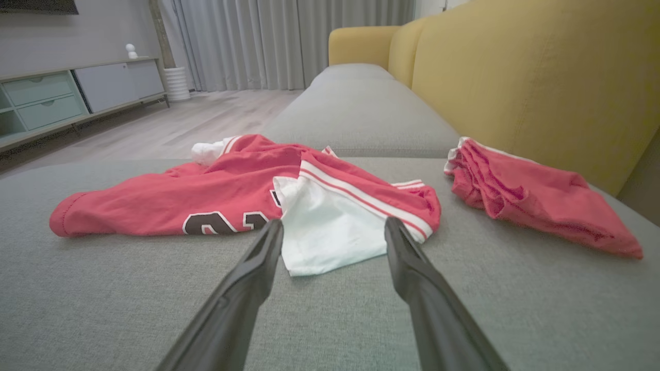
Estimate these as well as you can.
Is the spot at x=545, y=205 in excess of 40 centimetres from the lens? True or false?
false
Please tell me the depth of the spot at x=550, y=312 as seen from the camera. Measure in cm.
17.7 centimetres
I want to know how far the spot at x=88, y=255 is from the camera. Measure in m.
0.230 metres
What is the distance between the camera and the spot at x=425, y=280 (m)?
0.075 metres
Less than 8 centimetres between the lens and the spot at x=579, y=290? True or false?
false
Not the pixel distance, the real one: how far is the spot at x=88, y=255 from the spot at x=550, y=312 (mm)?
392 millimetres
